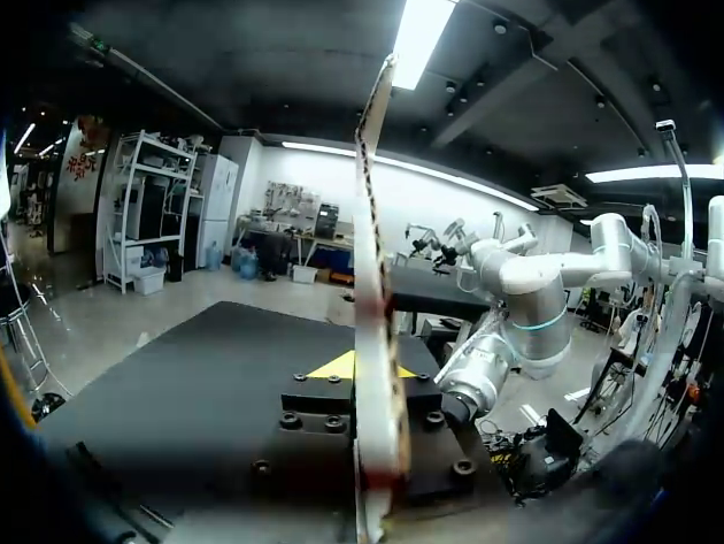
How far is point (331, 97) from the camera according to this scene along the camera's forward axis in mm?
3358

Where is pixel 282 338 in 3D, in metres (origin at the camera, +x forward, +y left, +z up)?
(0.585, 0.205, -0.172)

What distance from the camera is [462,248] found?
1445 millimetres

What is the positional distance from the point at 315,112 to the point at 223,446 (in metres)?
5.097

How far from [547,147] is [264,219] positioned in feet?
18.277

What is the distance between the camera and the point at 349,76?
2678 millimetres

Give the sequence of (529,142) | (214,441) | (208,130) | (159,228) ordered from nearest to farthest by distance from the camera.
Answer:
(214,441) → (159,228) → (529,142) → (208,130)

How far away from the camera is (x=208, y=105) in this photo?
9.642ft

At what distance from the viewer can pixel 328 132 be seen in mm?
4161

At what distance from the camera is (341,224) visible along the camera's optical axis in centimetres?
482.4

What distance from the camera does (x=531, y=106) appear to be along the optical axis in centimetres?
215.4

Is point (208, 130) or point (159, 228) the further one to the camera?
point (208, 130)

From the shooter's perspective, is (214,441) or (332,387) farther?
(214,441)

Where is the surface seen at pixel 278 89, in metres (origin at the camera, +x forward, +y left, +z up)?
(3.093, 1.430, 3.098)

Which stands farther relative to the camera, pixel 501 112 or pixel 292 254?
pixel 292 254

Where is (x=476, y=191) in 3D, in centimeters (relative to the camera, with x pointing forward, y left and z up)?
(491.9, -262.6, 183.1)

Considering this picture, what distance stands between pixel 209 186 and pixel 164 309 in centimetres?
224.3

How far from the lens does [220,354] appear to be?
433 millimetres

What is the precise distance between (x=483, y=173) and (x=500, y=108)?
1.977 metres

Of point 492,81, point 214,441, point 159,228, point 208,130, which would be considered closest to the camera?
point 214,441

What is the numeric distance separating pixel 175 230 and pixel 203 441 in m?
3.567

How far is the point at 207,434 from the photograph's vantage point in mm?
232

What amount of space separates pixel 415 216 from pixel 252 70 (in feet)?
13.634
